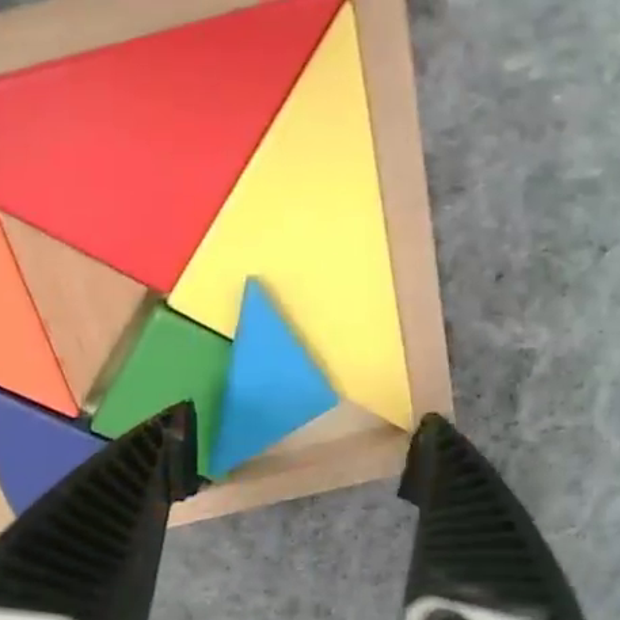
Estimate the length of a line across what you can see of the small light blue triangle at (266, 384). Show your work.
Physical size ≈ 2.8 cm
Edges: (227, 376), (337, 399)
Apparent size = √((337 − 227)² + (399 − 376)²) = 112 px
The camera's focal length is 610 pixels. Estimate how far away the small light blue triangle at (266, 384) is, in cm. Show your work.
Distance = focal length × physical size ÷ apparent size = 610 × 2.8 ÷ 112 = 15.2 cm
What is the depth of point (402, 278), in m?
0.141
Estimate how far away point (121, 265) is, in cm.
13.4
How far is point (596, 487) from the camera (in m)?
0.186
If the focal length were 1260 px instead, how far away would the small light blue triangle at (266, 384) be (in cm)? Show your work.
Distance = focal length × physical size ÷ apparent size = 1260 × 2.8 ÷ 112 = 31.5 cm
